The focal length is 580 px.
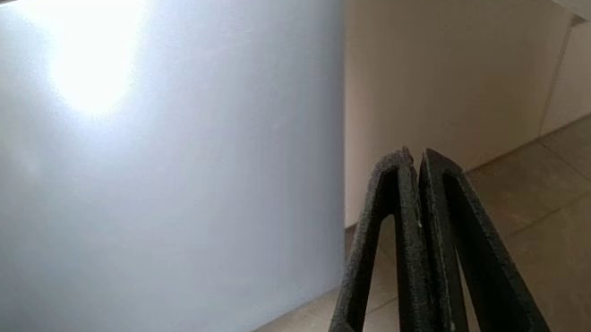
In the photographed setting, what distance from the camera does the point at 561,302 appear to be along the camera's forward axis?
1.241m

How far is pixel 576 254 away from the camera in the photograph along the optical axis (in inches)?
52.64

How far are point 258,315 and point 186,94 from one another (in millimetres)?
551

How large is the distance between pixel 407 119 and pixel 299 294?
0.431 m

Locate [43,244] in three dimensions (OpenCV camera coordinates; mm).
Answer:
(-339, 107, 824)

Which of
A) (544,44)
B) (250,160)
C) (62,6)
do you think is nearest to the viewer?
(62,6)

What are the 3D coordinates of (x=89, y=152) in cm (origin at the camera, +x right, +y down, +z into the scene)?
(-26.1, -1.7, 77.7)

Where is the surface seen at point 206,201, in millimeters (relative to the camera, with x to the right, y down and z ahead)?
(-138, 56, 925)

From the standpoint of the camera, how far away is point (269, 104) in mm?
878

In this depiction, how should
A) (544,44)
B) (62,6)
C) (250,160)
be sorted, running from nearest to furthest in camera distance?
(62,6) < (250,160) < (544,44)

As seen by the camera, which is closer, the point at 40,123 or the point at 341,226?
the point at 40,123

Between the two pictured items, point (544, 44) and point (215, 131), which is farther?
point (544, 44)

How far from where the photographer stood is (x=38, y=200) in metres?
0.780

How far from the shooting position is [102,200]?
32.63 inches

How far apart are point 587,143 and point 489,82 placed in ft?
1.864

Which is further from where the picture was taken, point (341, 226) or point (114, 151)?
point (341, 226)

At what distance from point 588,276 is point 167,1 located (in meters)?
1.117

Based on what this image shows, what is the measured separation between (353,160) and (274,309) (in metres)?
0.345

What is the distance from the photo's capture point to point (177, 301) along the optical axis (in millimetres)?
1025

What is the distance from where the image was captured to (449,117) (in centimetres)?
127.1

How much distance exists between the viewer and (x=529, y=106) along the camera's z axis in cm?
141.5

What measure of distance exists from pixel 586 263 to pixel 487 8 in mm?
662

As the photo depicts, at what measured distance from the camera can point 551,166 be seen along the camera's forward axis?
1559 millimetres
